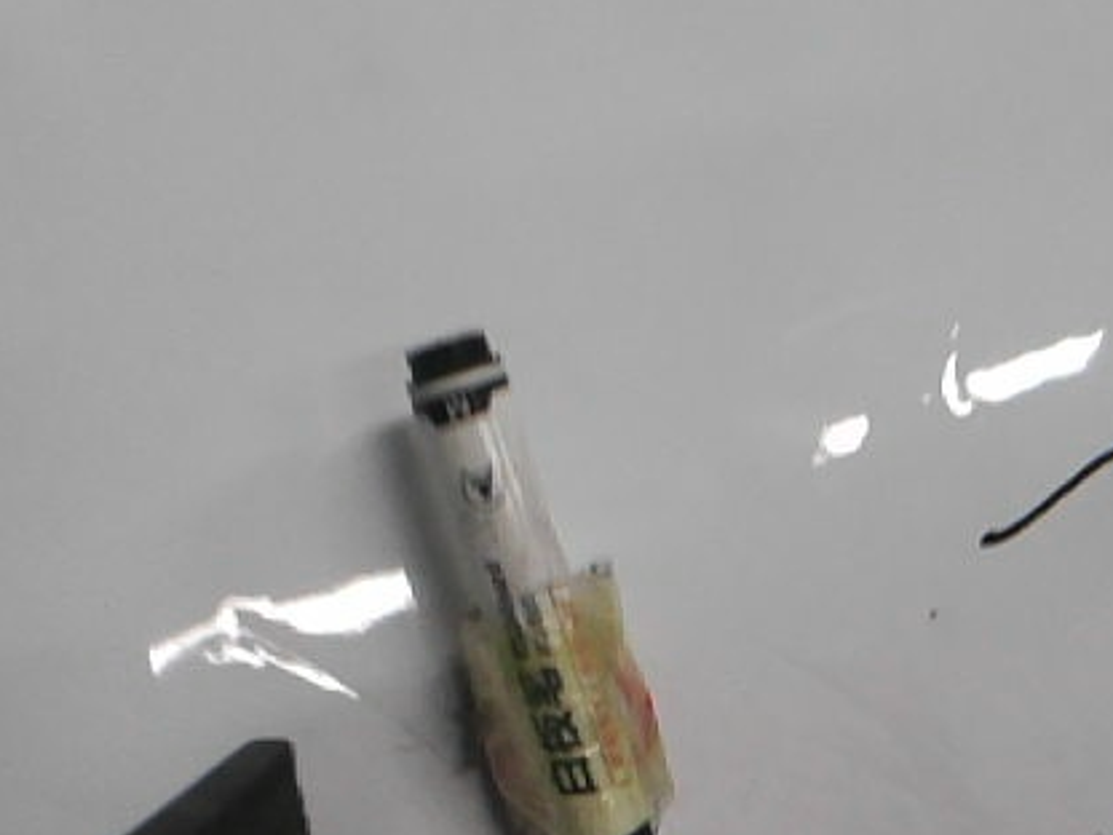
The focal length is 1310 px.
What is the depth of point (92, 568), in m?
0.189
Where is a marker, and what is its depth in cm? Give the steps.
Location: (573, 737)
Endpoints: (492, 768), (657, 732)
Size in the image = sqrt((657 - 492)**2 + (768 - 732)**2) = 169 px
Real size ~ 2.7 cm
Distance from the camera = focal length * real size / size in the image = 1310 * 2.7 / 169 = 20.9 cm
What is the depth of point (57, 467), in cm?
18.8
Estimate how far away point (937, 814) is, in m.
0.250
